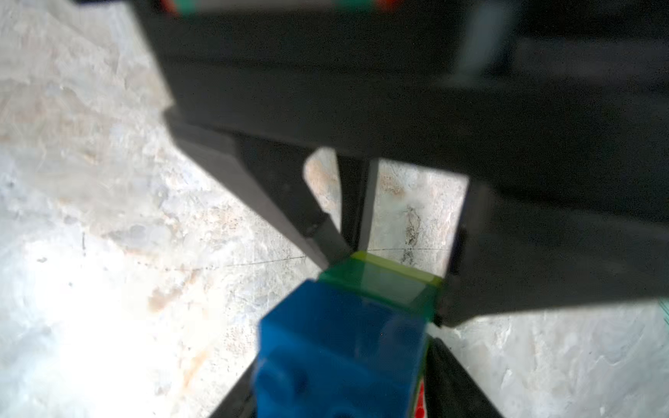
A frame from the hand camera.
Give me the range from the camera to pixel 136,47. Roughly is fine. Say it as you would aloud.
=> sixteen centimetres
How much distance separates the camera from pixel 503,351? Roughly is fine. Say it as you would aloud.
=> twenty-seven centimetres
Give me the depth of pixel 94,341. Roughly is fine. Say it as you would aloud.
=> fourteen centimetres
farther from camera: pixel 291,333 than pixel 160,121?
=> no
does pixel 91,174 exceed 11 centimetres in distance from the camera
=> yes
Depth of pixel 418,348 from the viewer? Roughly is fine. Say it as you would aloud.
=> six centimetres
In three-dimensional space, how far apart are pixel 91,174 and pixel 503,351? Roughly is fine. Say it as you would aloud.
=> thirty-seven centimetres
